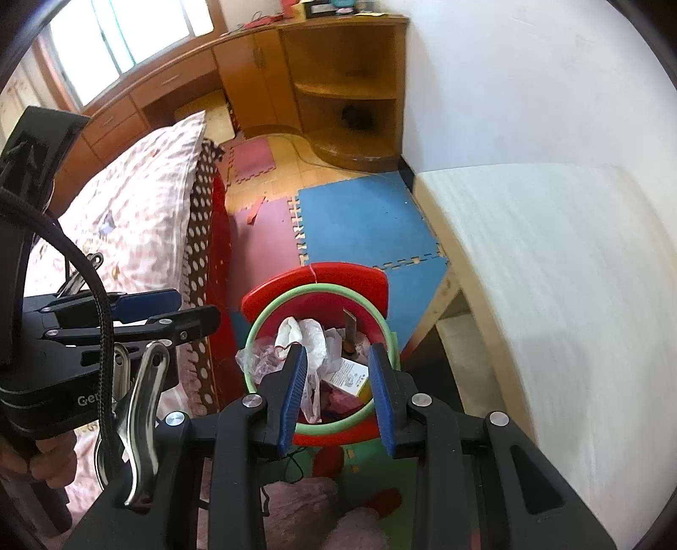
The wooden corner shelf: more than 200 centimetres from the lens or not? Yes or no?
No
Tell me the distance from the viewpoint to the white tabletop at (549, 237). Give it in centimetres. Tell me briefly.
The depth is 13.9 centimetres.
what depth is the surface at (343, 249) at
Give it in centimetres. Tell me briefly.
Depth: 108.2 centimetres.
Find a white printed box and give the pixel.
(349, 374)
